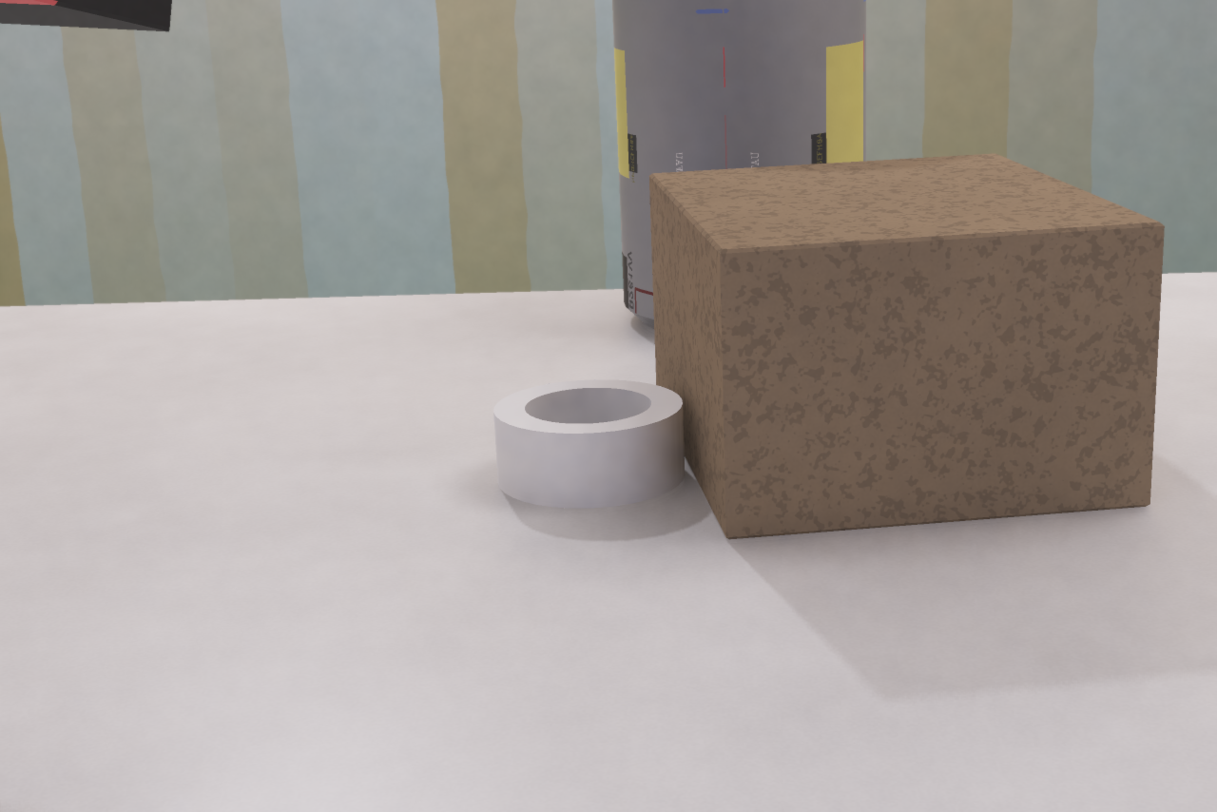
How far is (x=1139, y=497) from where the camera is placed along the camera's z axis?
1.313 feet

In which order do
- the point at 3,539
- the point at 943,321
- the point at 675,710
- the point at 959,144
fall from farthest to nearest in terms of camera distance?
the point at 959,144, the point at 3,539, the point at 943,321, the point at 675,710

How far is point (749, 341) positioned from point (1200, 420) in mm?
155

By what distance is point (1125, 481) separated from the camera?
0.399 meters

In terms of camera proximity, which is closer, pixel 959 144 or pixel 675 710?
pixel 675 710

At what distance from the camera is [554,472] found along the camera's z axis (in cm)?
41.5

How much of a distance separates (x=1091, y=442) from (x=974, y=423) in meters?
0.029

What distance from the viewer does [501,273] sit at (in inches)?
145.95

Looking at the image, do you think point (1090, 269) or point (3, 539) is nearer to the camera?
point (1090, 269)

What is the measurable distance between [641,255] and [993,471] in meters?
0.205

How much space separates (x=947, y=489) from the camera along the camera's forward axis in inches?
15.52

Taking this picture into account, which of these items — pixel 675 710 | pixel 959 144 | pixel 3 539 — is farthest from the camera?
pixel 959 144

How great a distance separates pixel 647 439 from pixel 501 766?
0.137 m

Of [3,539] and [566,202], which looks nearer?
[3,539]

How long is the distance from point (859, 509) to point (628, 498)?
0.058m

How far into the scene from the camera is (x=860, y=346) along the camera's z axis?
382 mm

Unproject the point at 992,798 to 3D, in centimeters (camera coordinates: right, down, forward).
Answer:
(6.2, 6.3, 27.7)

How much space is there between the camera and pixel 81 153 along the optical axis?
12.376 ft

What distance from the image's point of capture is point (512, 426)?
0.419 meters

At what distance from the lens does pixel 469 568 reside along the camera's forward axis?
0.382m

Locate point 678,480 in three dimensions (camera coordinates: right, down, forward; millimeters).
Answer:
(17, 19, 430)

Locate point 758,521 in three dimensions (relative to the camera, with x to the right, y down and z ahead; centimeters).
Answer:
(3.4, 2.6, 39.1)

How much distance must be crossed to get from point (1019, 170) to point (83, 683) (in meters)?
0.272
